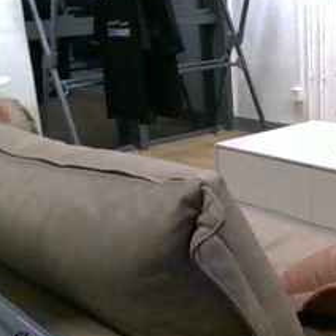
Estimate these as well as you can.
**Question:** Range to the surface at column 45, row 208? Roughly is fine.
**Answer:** 76 cm.

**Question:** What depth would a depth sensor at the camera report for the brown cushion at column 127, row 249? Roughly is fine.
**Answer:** 64 cm.

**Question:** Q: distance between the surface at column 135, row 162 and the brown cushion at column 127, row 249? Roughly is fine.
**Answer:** 12 cm.

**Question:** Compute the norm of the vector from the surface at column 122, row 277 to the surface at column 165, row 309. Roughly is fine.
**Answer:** 5 cm.

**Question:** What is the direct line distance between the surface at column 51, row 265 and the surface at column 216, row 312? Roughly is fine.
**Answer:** 22 cm.

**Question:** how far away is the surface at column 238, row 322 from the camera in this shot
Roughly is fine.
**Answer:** 63 cm.

